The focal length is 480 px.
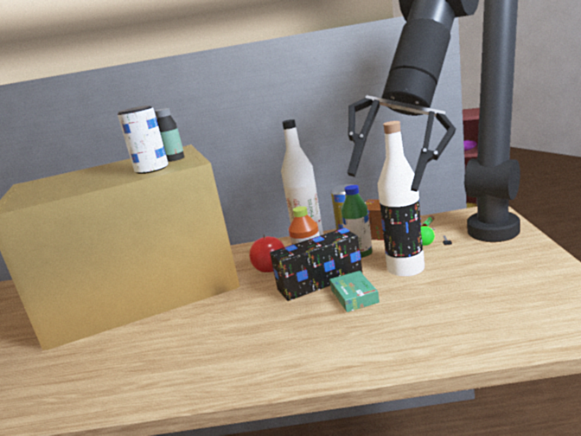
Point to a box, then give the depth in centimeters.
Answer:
(354, 291), 87.2 centimeters

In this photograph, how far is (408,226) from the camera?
90.7 cm

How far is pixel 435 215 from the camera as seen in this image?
1202 mm

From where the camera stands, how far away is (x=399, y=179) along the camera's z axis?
88.1 centimetres

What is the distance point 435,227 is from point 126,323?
720 mm

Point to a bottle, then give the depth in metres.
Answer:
[357,219], 1.023 metres

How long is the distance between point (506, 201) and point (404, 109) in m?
0.465

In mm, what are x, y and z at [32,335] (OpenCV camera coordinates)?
(-524, 238, 991)

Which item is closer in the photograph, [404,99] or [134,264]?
[404,99]

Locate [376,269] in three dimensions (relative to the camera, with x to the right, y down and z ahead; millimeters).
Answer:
(181, 108, 993)

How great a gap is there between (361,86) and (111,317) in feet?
3.137

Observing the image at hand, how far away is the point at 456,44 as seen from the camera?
1.393 metres

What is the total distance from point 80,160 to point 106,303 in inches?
29.57

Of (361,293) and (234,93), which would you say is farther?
(234,93)

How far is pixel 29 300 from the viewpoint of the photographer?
89.0 centimetres

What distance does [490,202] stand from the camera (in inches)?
39.44

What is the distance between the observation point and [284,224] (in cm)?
160.0

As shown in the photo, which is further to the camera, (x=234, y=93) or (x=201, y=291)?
(x=234, y=93)

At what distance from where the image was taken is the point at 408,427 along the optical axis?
1.781 m
